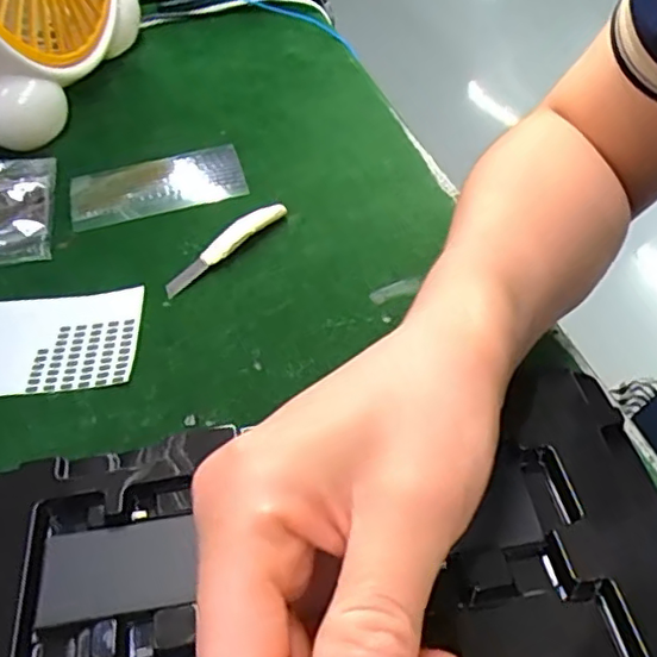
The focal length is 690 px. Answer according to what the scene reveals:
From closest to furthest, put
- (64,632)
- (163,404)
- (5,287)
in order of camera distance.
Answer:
(64,632)
(163,404)
(5,287)

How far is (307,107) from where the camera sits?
49.1 centimetres

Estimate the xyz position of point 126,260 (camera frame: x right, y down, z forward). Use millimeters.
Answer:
(-113, -38, 388)

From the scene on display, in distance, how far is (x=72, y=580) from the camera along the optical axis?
0.258 meters

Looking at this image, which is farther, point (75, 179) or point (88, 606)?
point (75, 179)

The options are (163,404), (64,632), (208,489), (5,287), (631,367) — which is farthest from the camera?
(631,367)

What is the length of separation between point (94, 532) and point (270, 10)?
476 mm

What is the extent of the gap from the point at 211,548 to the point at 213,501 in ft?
0.033

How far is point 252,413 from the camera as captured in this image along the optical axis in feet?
1.032

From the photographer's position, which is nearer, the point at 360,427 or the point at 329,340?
the point at 360,427

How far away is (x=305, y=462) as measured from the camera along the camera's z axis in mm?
158

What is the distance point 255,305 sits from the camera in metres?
0.362

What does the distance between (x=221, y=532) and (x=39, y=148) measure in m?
0.404

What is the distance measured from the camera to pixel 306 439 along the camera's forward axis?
163 millimetres

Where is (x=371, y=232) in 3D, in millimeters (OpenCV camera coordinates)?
(25, -55, 395)

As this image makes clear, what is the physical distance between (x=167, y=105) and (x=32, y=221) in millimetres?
154

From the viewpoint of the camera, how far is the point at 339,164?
44.3 cm

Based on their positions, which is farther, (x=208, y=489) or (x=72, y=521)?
(x=72, y=521)

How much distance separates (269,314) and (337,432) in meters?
0.197

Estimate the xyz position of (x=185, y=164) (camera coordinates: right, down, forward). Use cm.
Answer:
(-9.4, -10.7, 45.3)

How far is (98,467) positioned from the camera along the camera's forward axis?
29.0 cm

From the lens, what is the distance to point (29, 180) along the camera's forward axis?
429mm
